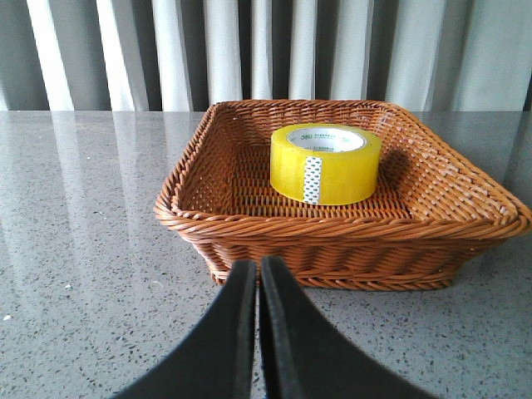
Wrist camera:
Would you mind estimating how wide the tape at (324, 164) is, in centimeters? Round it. 11 cm
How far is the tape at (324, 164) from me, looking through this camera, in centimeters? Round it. 37 cm
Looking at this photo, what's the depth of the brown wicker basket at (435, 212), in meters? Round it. 0.35 m
